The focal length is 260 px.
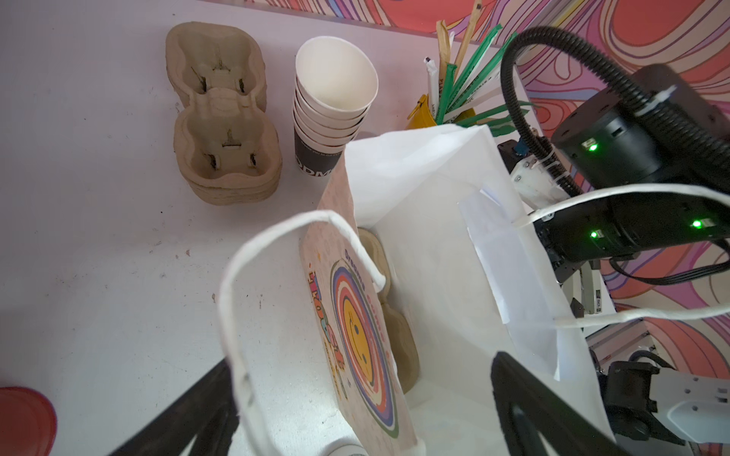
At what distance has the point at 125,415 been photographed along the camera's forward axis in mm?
269

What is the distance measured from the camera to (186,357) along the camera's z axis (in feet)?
0.981

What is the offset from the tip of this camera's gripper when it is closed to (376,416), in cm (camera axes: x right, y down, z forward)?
(0.7, 7.6, 8.5)

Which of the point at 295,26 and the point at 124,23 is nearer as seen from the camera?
the point at 124,23

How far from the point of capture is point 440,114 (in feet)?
1.207

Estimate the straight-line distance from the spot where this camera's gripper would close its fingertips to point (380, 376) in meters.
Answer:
0.065

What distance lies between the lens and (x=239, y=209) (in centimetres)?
36.3

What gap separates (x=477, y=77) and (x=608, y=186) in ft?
0.909

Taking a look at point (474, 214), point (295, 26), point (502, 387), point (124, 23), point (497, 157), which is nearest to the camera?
point (502, 387)

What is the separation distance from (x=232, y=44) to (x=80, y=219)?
27.3 centimetres

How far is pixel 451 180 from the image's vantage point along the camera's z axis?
0.732 ft

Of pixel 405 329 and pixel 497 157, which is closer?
pixel 497 157

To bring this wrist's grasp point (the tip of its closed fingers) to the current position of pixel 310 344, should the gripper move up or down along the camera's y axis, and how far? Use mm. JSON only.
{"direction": "down", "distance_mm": 101}

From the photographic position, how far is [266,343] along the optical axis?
33.0 centimetres

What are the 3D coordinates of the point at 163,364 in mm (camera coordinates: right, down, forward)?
(-231, 149, 290)

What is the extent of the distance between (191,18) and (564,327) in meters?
0.620

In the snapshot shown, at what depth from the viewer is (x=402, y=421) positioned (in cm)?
13.6

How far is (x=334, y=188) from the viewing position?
0.158 metres

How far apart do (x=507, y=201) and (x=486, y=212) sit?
20 mm

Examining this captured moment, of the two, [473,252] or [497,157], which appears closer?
[497,157]

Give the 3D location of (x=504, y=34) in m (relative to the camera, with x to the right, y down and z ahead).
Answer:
(0.396, -0.510, 0.732)

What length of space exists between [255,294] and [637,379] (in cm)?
53.5

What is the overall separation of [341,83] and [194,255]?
10.81 inches

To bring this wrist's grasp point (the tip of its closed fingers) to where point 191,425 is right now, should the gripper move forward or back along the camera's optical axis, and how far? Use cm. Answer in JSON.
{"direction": "back", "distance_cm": 2.7}

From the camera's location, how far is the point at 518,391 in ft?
0.260

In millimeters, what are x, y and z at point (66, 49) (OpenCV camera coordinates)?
(-407, -222, 346)

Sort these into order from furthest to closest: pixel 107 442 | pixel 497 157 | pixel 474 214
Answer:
pixel 107 442, pixel 474 214, pixel 497 157
